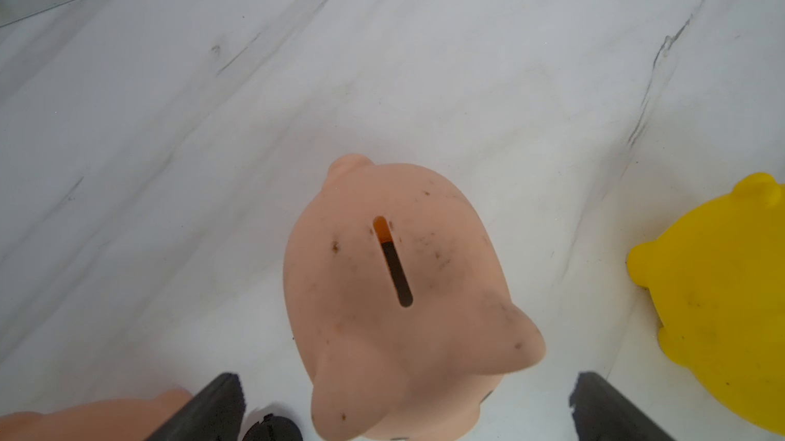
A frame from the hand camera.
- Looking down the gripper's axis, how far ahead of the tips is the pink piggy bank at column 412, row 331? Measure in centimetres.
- 2 cm
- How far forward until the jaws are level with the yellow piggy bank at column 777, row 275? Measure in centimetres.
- 5 cm
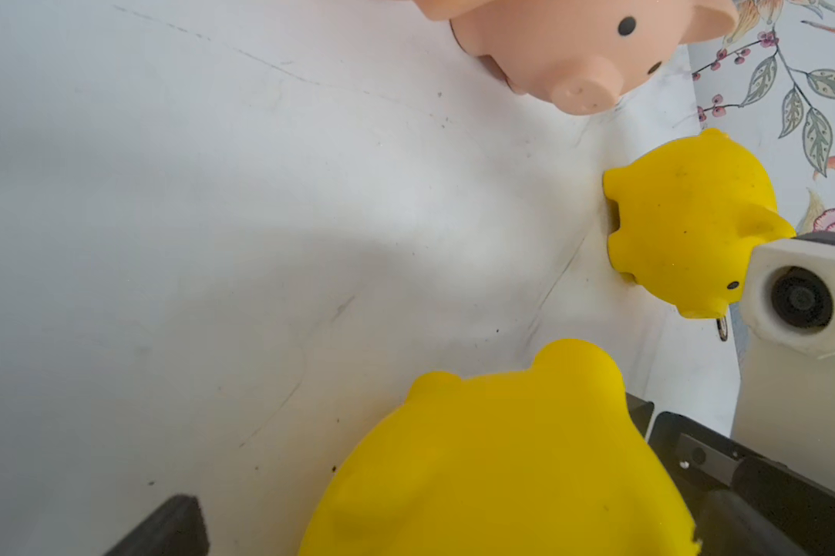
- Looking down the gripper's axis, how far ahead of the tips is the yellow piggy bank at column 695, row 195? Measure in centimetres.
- 24 cm
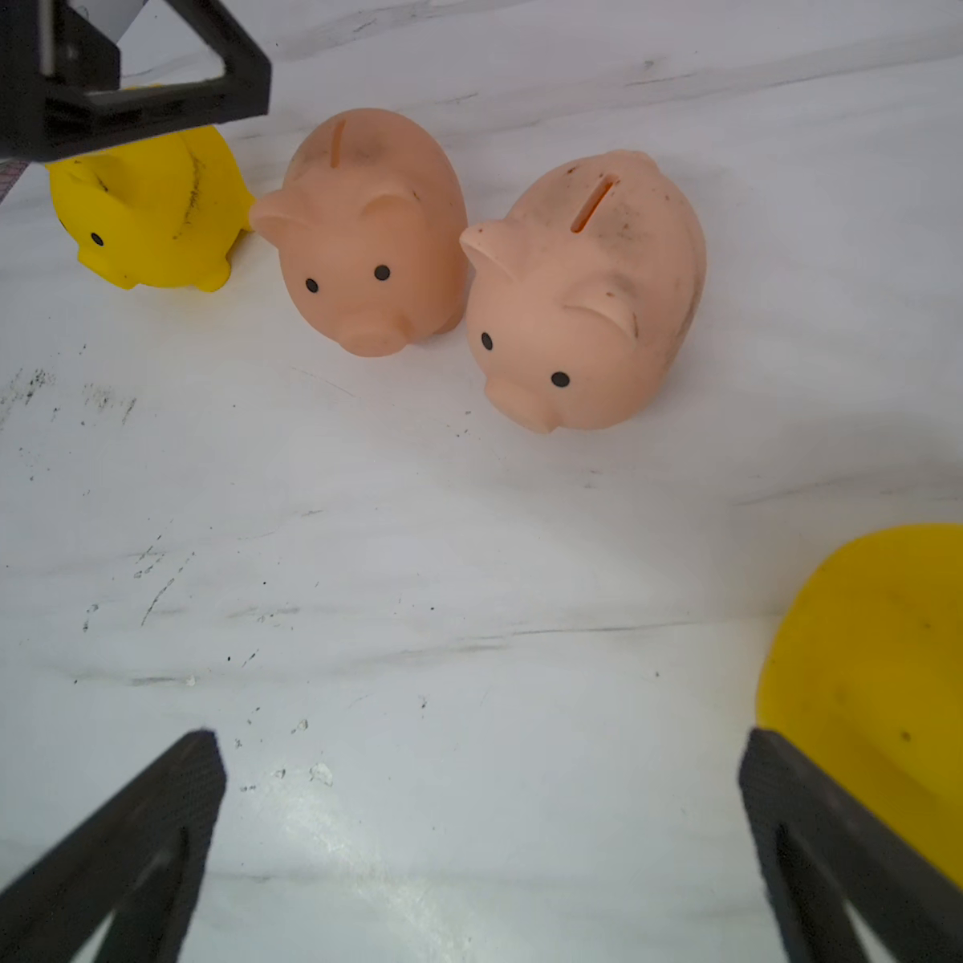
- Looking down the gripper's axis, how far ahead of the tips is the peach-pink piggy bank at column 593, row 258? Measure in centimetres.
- 15 cm
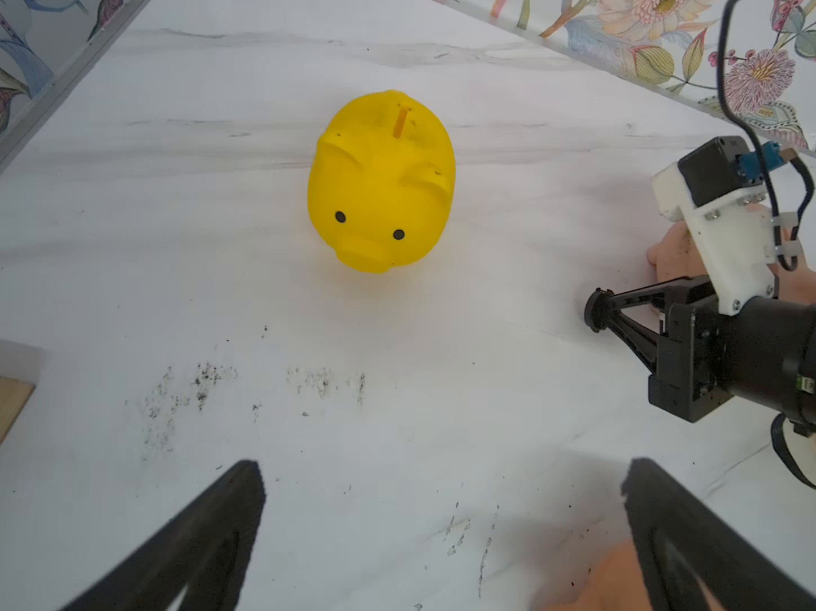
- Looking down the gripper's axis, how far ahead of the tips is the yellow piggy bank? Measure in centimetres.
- 15 cm
